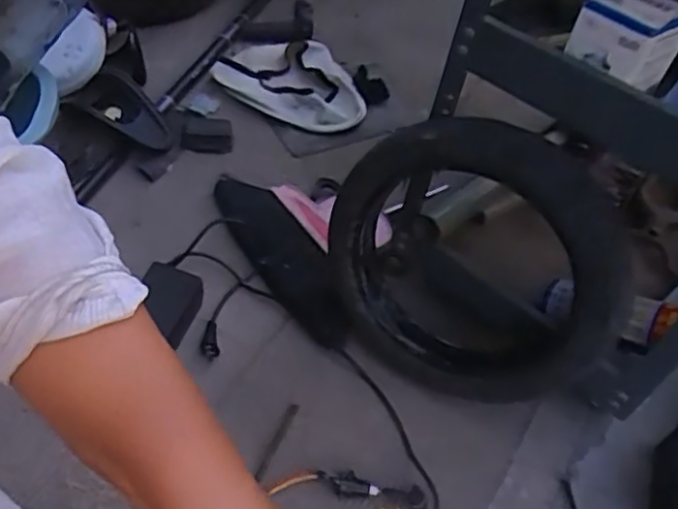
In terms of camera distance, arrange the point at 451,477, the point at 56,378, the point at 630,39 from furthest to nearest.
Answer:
the point at 451,477
the point at 630,39
the point at 56,378

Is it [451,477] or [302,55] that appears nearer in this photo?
[451,477]

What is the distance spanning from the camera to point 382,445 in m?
0.843

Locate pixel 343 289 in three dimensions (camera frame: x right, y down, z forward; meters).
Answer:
(0.002, 0.048, 0.946)

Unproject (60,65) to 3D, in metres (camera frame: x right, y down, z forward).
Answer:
(-0.508, -0.346, 1.180)

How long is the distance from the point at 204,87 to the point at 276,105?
0.148m

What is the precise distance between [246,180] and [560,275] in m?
0.507

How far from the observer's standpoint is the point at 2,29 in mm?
956

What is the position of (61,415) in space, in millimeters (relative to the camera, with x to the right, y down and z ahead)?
(-121, 71, 282)

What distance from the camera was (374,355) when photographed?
3.006ft

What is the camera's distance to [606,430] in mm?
964

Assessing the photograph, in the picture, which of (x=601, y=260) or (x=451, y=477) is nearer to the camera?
(x=601, y=260)

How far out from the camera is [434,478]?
85.2 cm

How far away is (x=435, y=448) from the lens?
873 millimetres

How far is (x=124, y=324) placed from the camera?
0.906 ft

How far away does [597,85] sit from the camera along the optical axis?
685 mm

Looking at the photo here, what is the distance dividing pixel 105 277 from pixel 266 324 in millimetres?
665

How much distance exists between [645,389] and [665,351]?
57mm

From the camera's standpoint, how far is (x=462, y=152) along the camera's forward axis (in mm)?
772

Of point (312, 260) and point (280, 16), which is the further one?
point (280, 16)

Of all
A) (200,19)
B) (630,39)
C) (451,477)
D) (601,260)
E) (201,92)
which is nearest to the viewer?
(630,39)

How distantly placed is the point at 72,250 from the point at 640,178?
3.401ft

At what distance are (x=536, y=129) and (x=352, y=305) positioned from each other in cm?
31.2
